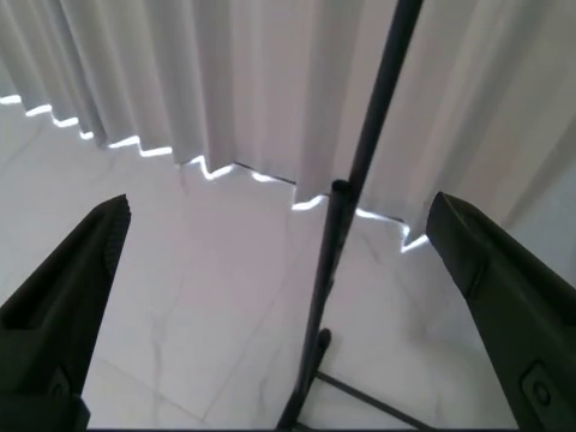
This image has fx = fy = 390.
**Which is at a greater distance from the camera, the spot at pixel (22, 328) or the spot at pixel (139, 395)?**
spot at pixel (139, 395)

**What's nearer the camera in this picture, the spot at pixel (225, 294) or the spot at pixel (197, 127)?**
spot at pixel (225, 294)

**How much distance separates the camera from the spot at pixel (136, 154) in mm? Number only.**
1667

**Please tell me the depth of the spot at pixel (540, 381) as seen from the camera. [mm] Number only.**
104

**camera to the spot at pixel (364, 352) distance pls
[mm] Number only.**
1144

